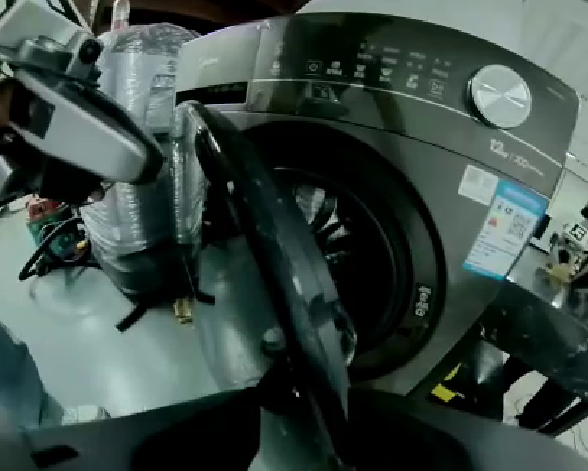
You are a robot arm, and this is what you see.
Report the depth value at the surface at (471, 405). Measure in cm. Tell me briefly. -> From the lens, the surface at (471, 405) is about 46.3 cm away.
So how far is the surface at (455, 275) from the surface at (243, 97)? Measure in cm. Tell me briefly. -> Measured in 3D, the distance from the surface at (455, 275) to the surface at (243, 97) is 35.5 cm.
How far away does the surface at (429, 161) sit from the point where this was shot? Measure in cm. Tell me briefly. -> From the lens, the surface at (429, 161) is about 20.4 cm away.
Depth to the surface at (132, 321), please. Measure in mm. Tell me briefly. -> The surface at (132, 321) is at a depth of 741 mm.
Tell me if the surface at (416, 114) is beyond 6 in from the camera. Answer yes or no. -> Yes
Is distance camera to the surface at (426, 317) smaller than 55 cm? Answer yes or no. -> Yes
